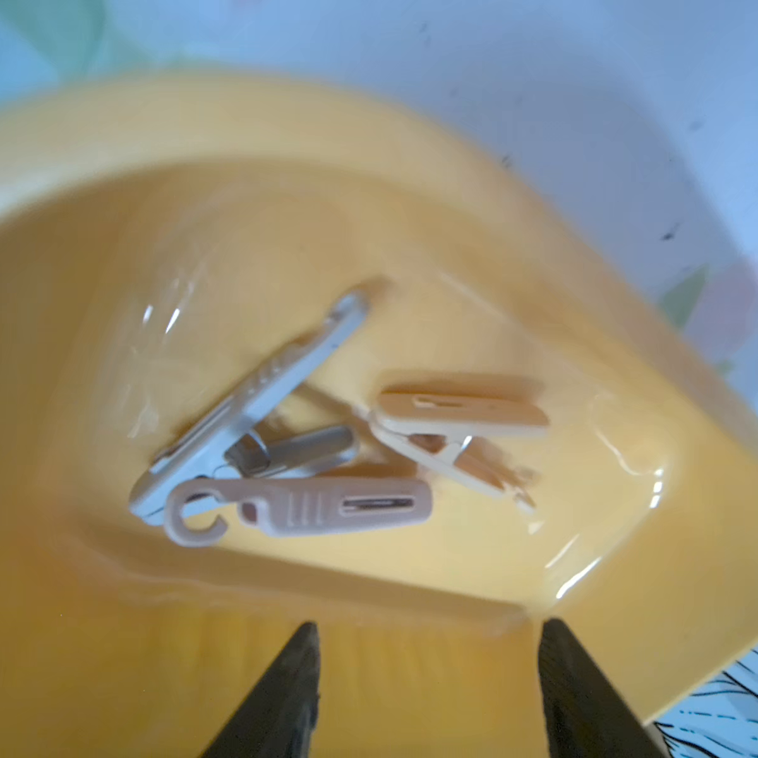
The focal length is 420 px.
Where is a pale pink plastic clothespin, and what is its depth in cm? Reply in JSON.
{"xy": [414, 419], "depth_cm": 12.1}
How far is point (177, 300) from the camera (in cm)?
9.9
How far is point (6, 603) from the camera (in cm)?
10.7
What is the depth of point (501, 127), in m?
0.103
